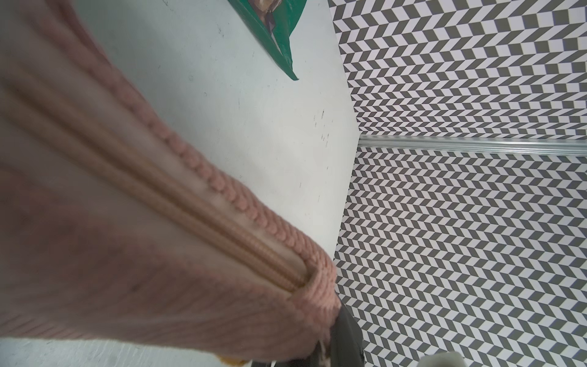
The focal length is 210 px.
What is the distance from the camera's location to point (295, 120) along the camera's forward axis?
39.0 cm

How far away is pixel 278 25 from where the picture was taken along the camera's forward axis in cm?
25.9

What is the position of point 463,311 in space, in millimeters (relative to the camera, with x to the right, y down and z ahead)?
(487, 345, 620)

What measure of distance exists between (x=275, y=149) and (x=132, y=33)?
0.700 ft

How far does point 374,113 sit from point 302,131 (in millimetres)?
398

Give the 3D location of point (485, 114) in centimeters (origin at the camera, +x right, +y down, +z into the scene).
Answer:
(53.1, -20.6, 59.6)

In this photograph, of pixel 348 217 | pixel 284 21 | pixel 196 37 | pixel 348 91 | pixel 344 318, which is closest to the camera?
pixel 344 318

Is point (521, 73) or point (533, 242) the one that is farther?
point (533, 242)

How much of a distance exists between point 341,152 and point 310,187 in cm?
24.7

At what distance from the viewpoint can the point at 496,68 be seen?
18.45 inches

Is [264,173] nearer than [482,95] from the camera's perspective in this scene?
Yes

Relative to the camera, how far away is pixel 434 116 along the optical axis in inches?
25.72

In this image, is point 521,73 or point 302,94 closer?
point 302,94

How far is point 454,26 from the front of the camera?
0.405 meters

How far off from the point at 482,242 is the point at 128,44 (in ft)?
2.883

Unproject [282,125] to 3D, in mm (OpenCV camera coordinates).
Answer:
(-33, -104, 353)

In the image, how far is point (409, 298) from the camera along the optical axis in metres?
0.681

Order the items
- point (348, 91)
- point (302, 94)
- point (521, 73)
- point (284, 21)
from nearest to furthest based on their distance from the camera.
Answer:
point (284, 21) → point (302, 94) → point (521, 73) → point (348, 91)

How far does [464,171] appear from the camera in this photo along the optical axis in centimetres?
69.2

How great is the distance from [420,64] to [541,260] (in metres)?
0.616

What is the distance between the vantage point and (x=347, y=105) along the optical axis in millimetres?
683

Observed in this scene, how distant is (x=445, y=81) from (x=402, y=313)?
2.168ft

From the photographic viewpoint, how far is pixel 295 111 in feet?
1.266
